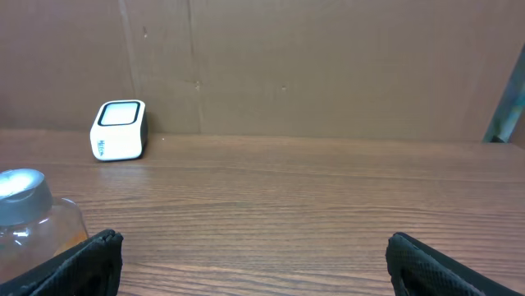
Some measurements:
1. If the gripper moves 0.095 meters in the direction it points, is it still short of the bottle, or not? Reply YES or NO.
NO
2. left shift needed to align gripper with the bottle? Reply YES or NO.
YES
